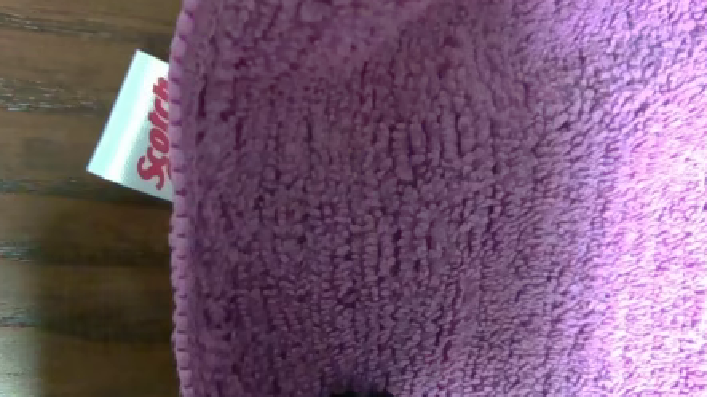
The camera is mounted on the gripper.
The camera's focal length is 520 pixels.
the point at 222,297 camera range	8.4 centimetres
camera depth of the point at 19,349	7.7 centimetres
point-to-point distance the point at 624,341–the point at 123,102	10.5 centimetres
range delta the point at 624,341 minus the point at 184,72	2.8 centimetres
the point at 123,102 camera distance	8.0 centimetres
